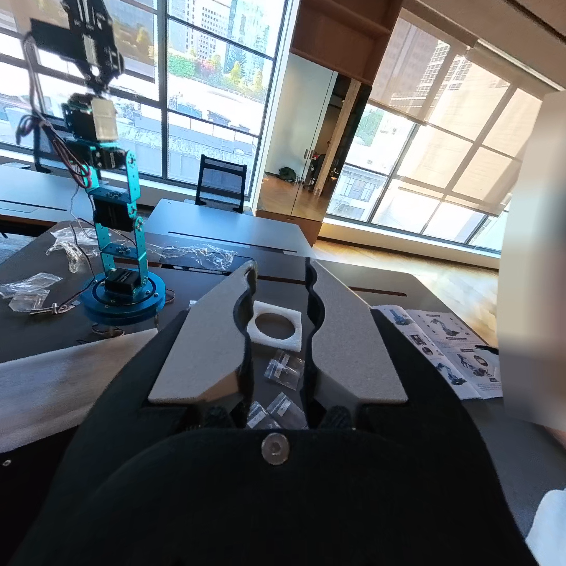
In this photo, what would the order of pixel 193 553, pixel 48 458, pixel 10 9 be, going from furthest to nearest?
1. pixel 10 9
2. pixel 48 458
3. pixel 193 553

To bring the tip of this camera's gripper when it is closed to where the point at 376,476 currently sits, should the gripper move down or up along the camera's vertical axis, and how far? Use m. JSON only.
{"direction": "down", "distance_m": 0.052}

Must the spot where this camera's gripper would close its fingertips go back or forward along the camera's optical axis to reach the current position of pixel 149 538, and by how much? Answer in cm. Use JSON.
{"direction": "back", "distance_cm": 11.3}

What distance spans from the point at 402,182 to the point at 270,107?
243.4 cm

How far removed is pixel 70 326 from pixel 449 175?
16.918ft

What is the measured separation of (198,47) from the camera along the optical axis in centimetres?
257.7

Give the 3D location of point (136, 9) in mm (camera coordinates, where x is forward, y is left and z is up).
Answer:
(2340, 1448, 2694)

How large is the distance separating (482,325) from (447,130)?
9.469 feet

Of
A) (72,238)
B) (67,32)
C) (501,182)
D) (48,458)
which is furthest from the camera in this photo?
(501,182)

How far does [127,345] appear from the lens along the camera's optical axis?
1.302ft

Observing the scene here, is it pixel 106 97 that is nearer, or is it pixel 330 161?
pixel 106 97

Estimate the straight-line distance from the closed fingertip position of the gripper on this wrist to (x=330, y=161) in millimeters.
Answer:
3185

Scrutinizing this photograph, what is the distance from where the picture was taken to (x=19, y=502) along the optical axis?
9.03 inches

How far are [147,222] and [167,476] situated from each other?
180.8cm

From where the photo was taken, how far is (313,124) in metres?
2.650

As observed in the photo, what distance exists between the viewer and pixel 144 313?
39.2 centimetres

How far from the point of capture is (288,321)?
0.559 meters

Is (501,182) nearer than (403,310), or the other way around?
(403,310)

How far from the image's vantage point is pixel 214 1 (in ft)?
7.874

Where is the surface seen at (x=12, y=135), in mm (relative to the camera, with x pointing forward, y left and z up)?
(2730, 3109, 1693)

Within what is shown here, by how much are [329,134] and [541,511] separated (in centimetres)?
315.7

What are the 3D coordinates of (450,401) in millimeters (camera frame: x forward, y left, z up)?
(62, -44, -31)

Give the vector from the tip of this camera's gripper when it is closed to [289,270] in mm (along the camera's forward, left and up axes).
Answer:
(607, -21, 25)

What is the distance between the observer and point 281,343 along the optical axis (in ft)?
1.583

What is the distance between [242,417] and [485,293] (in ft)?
16.662

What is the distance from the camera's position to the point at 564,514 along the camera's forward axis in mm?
364

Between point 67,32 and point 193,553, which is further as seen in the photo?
point 67,32
